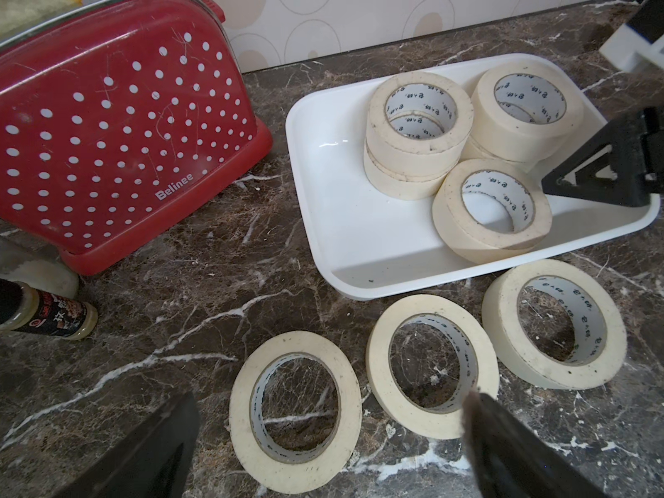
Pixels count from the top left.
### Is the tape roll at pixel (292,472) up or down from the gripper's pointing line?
down

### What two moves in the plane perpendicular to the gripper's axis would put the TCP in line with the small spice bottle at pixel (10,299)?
10.5 inches to the left, 2.0 inches down

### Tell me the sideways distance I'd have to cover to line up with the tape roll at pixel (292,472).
1.2 inches to the left

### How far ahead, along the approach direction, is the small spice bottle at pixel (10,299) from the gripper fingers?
5.0 inches

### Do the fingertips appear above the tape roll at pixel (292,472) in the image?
yes

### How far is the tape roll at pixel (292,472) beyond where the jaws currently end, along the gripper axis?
2.4 inches

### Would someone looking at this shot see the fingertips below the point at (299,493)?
no

